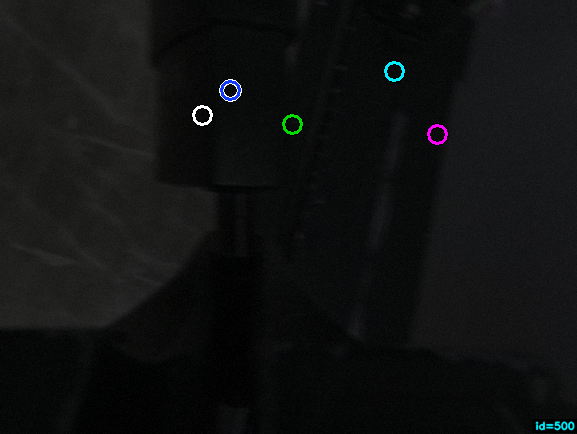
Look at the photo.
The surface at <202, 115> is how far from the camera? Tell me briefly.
Depth: 9.3 cm.
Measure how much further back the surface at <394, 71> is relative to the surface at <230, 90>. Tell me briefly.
Around 33.2 cm deeper.
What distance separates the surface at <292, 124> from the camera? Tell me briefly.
Estimated at 38.7 cm.
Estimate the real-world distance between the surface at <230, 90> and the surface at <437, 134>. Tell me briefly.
Just about 37.5 cm.
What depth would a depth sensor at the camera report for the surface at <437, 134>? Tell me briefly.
About 43.8 cm.
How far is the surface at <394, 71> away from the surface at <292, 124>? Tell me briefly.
Around 10.8 cm.
